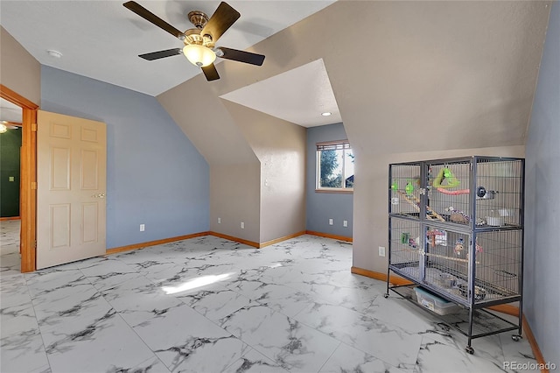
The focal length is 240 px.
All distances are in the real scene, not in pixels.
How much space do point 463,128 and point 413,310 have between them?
176cm

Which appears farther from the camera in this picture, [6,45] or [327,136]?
[327,136]

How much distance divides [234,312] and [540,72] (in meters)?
2.97

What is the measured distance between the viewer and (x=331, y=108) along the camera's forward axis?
389 centimetres

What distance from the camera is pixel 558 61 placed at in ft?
4.27

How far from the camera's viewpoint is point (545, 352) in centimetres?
147

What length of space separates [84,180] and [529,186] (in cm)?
506

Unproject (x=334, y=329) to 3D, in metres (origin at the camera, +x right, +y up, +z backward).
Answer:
(0.44, -1.15, -1.94)

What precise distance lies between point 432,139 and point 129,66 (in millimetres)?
3823

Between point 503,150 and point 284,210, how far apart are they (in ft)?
11.3

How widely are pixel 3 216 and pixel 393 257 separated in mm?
9802

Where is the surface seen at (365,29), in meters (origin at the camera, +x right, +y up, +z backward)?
(0.70, 1.28, -1.96)

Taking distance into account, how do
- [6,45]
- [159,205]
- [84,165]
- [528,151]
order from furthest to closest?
1. [159,205]
2. [84,165]
3. [6,45]
4. [528,151]

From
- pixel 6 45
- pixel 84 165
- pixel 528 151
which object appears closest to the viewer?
pixel 528 151

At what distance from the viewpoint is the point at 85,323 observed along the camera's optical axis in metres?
2.00

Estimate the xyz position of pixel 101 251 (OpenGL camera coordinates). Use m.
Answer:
(-2.74, -1.00, -3.68)

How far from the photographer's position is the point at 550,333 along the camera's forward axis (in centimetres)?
139

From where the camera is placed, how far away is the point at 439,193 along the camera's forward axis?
8.25 feet

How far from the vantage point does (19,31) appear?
2.47 metres

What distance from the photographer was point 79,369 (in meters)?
1.51

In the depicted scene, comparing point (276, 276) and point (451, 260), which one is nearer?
point (451, 260)

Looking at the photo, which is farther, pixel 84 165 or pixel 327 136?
pixel 327 136

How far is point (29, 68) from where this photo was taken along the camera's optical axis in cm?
293
